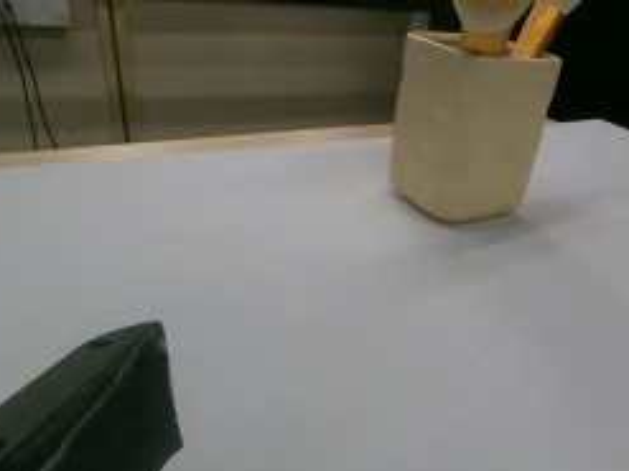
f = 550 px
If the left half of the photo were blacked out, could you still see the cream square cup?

yes

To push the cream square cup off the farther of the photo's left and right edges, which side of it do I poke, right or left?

right

